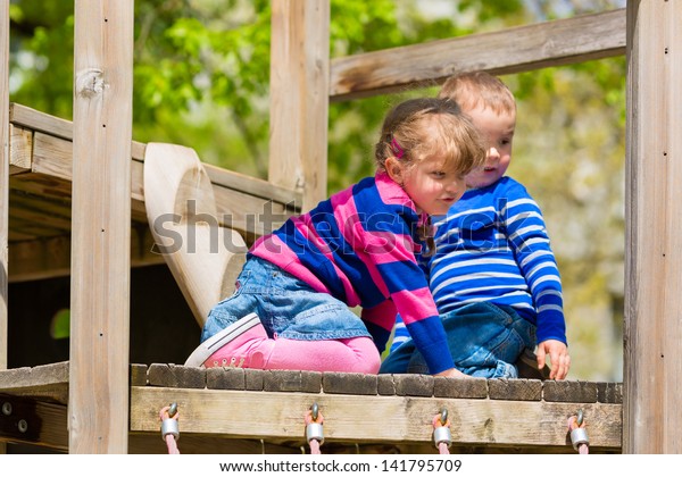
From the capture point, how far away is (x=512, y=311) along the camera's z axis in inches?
361

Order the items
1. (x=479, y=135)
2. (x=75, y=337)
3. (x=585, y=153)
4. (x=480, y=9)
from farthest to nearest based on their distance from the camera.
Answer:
(x=585, y=153)
(x=480, y=9)
(x=479, y=135)
(x=75, y=337)

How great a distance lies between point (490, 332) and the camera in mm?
9000

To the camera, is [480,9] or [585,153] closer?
[480,9]

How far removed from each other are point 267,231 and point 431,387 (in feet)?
15.3

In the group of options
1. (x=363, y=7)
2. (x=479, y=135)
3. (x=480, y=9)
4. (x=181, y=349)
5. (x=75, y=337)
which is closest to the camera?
(x=75, y=337)

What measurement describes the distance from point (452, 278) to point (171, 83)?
12897 millimetres

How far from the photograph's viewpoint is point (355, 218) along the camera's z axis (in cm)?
834

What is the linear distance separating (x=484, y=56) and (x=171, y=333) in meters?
2.24

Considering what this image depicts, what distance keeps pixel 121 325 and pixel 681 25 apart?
2.11 m

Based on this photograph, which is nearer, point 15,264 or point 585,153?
point 15,264

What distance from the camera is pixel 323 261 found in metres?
8.37

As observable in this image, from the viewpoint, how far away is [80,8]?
6969 millimetres

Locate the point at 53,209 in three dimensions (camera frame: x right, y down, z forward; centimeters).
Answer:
(-147, -15, 1191)

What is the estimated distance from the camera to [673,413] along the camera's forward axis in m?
7.21

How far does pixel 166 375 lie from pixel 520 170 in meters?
31.1

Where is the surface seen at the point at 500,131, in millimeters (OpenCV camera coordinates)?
(648, -436, 9445)

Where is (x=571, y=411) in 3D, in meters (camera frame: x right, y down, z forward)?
(0.77, 0.58, 7.80)

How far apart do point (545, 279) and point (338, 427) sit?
6.44 feet

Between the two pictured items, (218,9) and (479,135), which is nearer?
(479,135)

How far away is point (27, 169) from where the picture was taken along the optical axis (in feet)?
31.7

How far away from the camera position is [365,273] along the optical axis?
843 centimetres

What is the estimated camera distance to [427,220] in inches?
347
